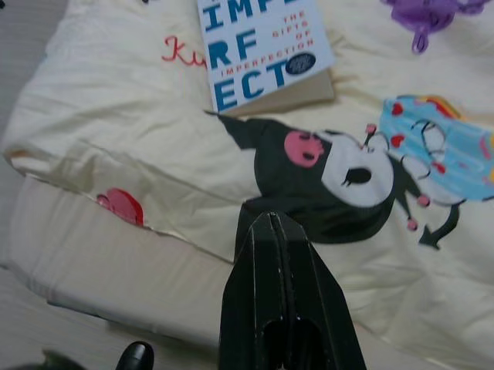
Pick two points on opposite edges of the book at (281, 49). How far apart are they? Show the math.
Real size ≈ 14.5 cm
Edge pixels: (205, 59), (328, 43)
Size in the image = √((328 − 205)² + (59 − 43)²) = 124 px
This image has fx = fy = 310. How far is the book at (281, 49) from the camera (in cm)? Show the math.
Distance = focal length × real size / size in the image = 310 × 14.5 / 124 = 36.2 cm
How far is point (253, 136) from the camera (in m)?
0.31
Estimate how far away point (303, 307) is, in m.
0.07
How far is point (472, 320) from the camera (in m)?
0.26
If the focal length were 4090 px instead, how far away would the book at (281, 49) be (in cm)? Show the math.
Distance = focal length × real size / size in the image = 4090 × 14.5 / 124 = 478.3 cm
